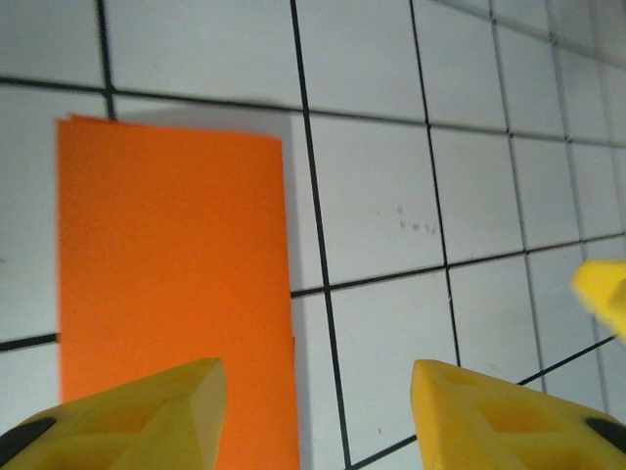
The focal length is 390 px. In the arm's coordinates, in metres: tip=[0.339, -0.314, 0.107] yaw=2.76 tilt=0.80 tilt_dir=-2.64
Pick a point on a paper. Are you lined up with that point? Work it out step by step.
Paper: at (171, 284)
Spot straight below the gripper: (198, 335)
Offset right in the image ≈ -0.013 m
Offset up in the image ≈ 0.023 m
Image right, in the arm's axes = (cos(yaw), sin(yaw)) = (cos(2.76), sin(2.76)) = (-0.928, 0.372)
Image up, in the arm's axes = (-sin(yaw), cos(yaw)) = (-0.372, -0.928)
Move = offset right · image right + offset up · image up = -0.013 · (-0.928, 0.372) + 0.023 · (-0.372, -0.928) = (0.004, -0.026) m
Target = tip + move = (0.339, -0.314) + (0.004, -0.026) = (0.343, -0.340) m
Length of the move = √(0.004² + (-0.026)²) = 0.026 m
Lined up (within 0.02 m)? 0.026 ≥ 0.02, so no
